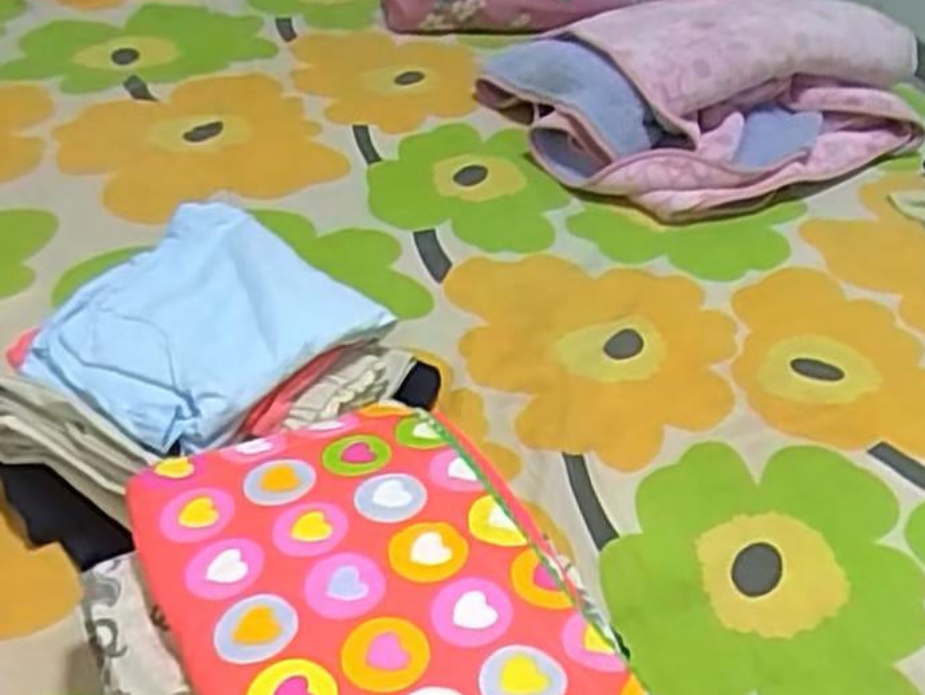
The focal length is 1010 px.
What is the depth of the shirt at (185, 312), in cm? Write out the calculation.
Endpoints: (22, 372), (394, 317)
Physical size ≈ 30.7 cm
Size in the image = sqrt((394 - 22)^2 + (372 - 317)^2) = 376 px
Depth = focal length * physical size / size in the image = 1010 * 30.7 / 376 = 82.5 cm
